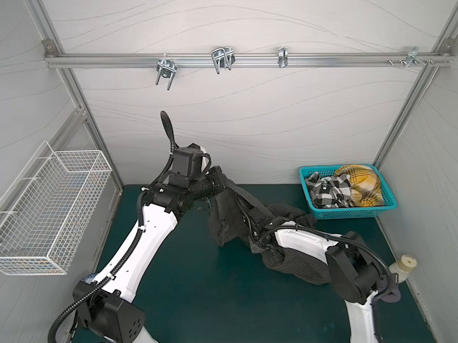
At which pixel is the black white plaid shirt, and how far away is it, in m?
(328, 192), 1.080 m
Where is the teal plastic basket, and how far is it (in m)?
(318, 213), 1.060 m
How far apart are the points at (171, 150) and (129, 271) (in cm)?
26.7
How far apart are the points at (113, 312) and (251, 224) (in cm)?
47.0
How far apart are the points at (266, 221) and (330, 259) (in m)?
0.28
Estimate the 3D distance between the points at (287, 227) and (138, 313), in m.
0.40
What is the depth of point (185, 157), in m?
0.56
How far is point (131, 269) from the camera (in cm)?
45.3
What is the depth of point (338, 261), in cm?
53.3
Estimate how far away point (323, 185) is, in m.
1.11
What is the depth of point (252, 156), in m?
1.19
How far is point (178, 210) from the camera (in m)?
0.53
